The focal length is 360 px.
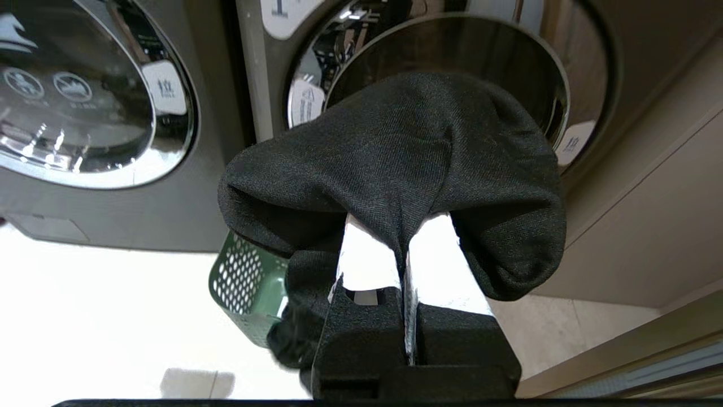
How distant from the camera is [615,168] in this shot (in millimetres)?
704

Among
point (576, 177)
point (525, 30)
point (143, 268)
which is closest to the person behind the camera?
point (525, 30)

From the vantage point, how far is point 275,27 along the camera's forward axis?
508 millimetres

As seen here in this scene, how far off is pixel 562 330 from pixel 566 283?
0.146 metres

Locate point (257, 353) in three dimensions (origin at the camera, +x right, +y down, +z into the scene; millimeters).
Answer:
(-269, 369, 931)

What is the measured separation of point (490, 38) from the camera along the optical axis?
51.2 cm

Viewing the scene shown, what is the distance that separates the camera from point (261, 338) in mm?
832

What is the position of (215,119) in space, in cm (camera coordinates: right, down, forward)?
(-27.5, -16.1, 68.3)

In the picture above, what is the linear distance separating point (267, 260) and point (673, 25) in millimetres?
899

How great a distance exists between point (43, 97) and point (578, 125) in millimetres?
917

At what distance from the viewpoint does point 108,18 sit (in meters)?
0.527

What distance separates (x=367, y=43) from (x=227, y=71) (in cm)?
25.6

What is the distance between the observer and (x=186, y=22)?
0.535 meters

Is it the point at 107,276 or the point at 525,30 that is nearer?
the point at 525,30

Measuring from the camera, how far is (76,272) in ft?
3.284

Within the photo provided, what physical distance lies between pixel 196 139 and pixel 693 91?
842mm

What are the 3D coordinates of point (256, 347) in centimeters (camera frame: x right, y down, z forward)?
(-27.3, 35.8, 93.7)

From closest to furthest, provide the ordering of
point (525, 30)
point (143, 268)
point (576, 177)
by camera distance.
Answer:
point (525, 30) < point (576, 177) < point (143, 268)

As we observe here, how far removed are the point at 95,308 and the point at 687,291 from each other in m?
1.635

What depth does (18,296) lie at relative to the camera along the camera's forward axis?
3.116ft

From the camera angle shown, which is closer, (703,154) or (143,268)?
(703,154)

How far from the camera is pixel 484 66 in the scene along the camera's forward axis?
0.551 meters

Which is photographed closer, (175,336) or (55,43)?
(55,43)
